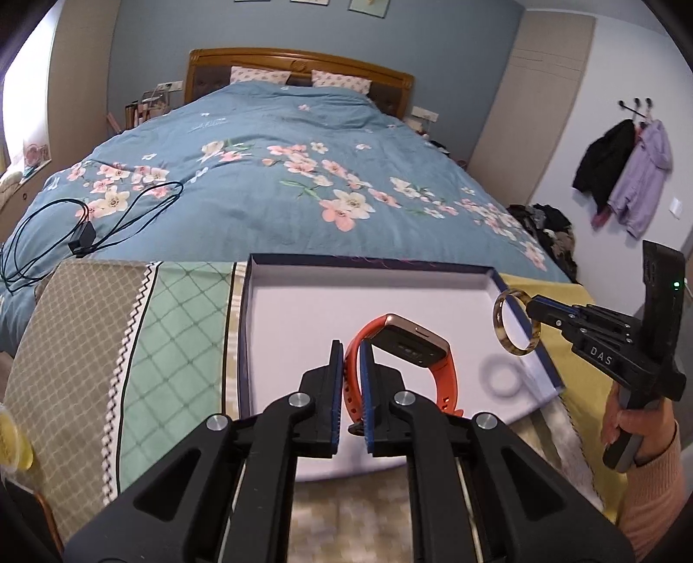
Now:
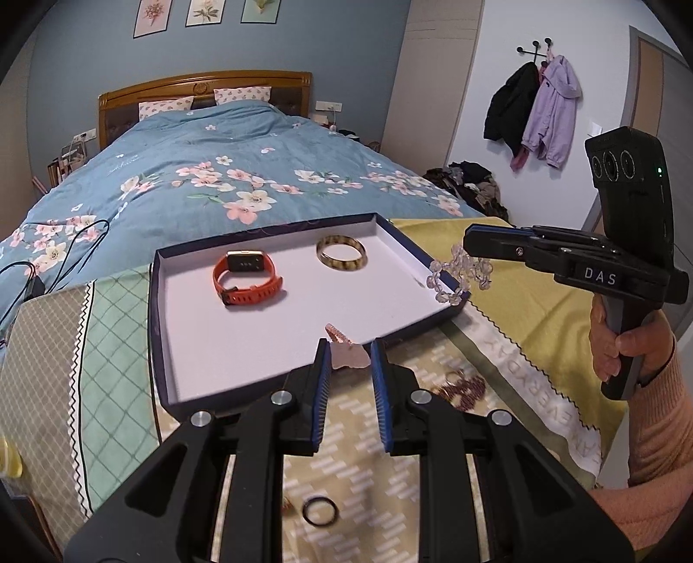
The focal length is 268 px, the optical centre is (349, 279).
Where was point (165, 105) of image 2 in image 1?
[259, 74]
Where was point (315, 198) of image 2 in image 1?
[413, 218]
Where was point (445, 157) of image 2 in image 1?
[529, 195]
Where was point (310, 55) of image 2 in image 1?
[415, 58]
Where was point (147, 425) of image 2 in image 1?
hidden
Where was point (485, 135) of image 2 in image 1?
[574, 184]
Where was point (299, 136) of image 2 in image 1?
[395, 139]
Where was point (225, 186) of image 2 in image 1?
[321, 178]
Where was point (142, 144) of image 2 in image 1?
[230, 108]
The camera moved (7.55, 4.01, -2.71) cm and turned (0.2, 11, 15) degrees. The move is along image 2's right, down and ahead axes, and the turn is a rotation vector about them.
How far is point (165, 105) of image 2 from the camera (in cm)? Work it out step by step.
Match in image 1: (259, 74)
Lens distortion: too large to triangulate
Depth ~ 123.9 cm
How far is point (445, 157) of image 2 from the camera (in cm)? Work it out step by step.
Match in image 1: (529, 195)
Lens distortion: too large to triangulate
Depth ~ 189.4 cm
